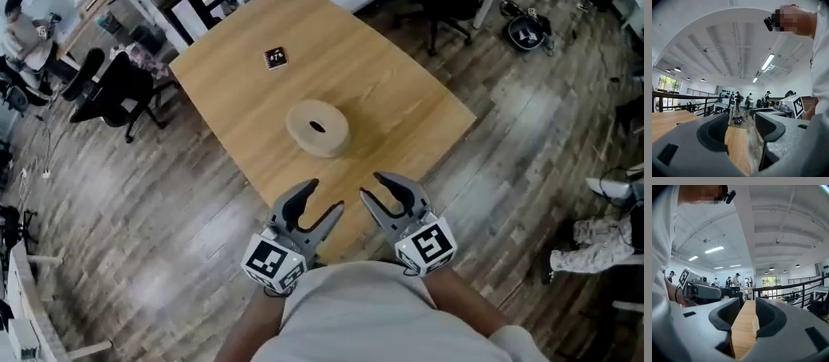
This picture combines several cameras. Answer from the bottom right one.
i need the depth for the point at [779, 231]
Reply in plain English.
It's roughly 1.70 m from the lens.
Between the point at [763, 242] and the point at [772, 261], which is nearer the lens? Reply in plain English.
Looks like the point at [763, 242].
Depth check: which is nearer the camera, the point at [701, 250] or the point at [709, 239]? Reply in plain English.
I'd say the point at [709, 239].
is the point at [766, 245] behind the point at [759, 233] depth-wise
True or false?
true
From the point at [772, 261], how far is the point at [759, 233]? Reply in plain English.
4.04 m or so.
